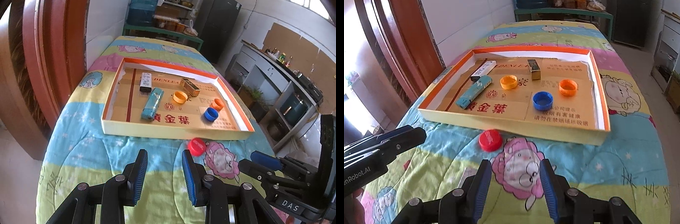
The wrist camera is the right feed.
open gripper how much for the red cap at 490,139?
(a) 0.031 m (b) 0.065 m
a
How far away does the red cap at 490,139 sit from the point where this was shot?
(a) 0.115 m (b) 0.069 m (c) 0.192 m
c
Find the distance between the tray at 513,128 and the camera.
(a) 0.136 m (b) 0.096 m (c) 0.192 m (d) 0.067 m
c
